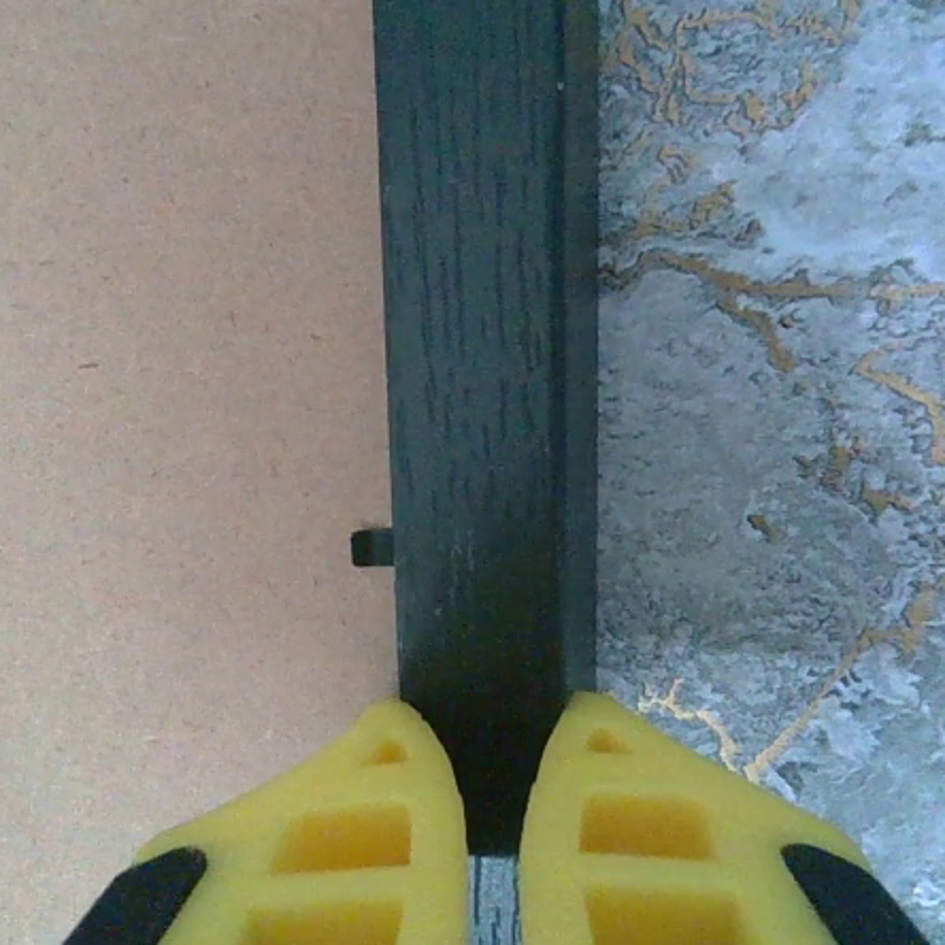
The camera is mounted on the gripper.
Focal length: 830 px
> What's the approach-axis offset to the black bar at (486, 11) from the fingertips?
0.9 in
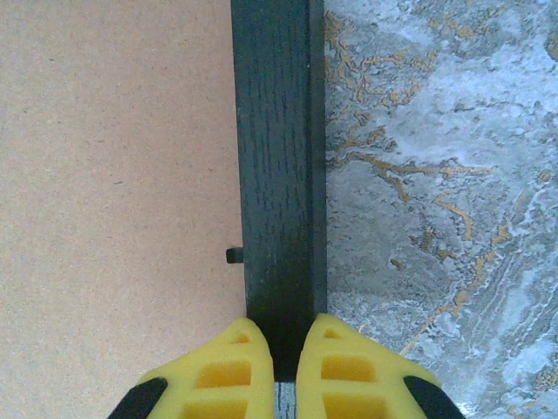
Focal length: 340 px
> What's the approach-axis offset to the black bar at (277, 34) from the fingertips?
0.9 in
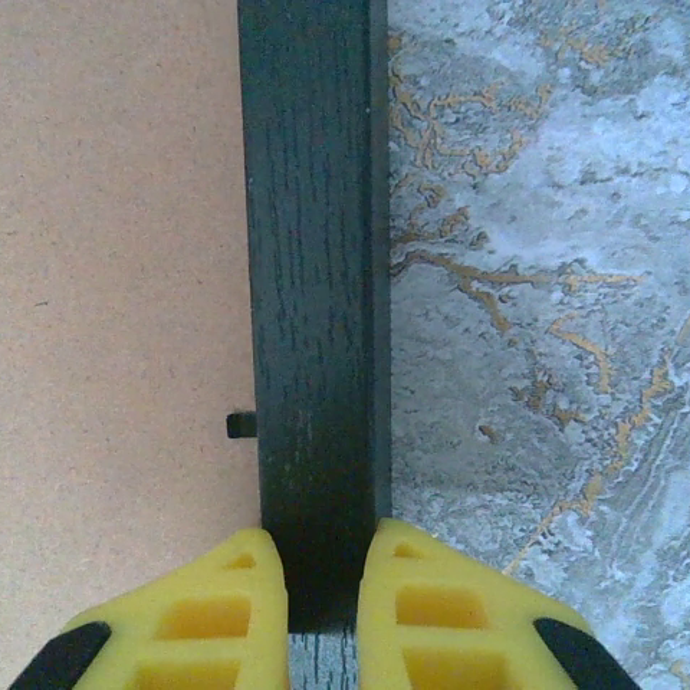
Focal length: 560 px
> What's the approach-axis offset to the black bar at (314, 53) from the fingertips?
0.9 in
